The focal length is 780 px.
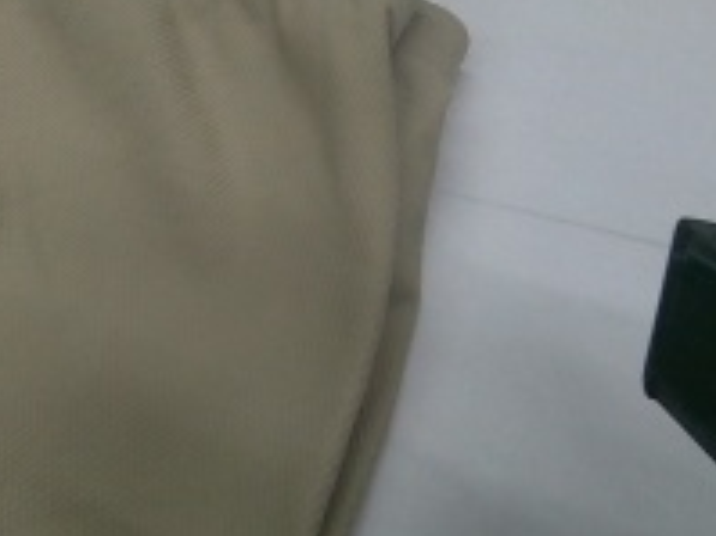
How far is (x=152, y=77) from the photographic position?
145 mm

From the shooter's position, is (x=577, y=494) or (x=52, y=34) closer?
(x=577, y=494)

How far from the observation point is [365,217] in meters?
0.136

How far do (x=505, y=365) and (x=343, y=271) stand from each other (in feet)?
0.103

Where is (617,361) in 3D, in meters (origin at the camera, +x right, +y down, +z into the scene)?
(0.042, 0.015, 0.141)

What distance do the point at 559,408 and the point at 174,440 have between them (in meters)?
0.062

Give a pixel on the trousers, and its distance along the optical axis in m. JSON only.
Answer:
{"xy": [142, 210], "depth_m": 0.142}

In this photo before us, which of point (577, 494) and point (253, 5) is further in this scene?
point (253, 5)

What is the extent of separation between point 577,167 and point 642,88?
3.0cm

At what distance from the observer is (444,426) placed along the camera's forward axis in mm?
131

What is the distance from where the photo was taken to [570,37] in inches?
7.52

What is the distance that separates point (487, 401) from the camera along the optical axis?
0.442 ft

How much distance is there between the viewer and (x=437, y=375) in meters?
0.137

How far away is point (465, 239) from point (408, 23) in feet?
0.143

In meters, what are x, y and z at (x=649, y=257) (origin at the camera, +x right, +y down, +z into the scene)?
(0.052, -0.002, 0.154)

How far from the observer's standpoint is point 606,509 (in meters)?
0.126

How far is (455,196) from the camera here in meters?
0.160
